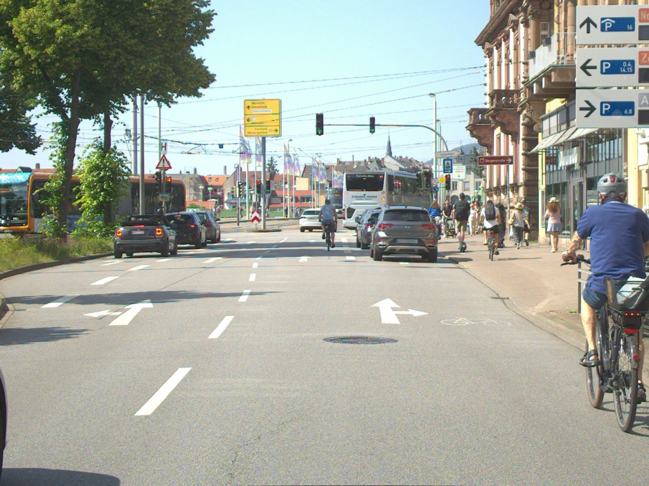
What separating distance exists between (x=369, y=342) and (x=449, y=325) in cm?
283

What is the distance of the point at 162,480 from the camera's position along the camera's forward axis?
7615 millimetres

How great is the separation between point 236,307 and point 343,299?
2.52m

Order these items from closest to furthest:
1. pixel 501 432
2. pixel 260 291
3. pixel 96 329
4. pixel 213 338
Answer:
pixel 501 432, pixel 213 338, pixel 96 329, pixel 260 291

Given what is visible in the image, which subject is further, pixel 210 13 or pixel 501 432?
pixel 210 13

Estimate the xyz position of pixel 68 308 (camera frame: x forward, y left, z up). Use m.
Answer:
(20.68, 3.80, -0.97)

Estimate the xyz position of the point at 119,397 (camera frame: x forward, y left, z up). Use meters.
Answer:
(10.93, 1.60, -1.20)

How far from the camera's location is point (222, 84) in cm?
5600

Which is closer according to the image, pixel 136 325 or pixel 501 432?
pixel 501 432

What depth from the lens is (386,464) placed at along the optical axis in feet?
26.4

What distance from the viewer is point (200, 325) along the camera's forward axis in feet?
57.3

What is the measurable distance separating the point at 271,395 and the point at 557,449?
284 cm

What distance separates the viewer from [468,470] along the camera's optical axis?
7.93m

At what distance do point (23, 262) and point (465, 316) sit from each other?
58.3 ft

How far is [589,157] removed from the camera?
42215mm

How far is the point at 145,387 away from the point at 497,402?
114 inches

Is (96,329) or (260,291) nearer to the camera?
(96,329)

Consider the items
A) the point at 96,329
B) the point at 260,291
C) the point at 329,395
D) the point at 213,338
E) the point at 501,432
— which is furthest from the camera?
the point at 260,291

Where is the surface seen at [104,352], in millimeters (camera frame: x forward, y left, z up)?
(14461, 2278, -1126)

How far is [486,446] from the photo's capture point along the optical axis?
8772 mm

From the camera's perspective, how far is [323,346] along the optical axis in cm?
1468

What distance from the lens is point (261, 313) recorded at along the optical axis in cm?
1914

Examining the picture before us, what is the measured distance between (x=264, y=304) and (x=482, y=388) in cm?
958
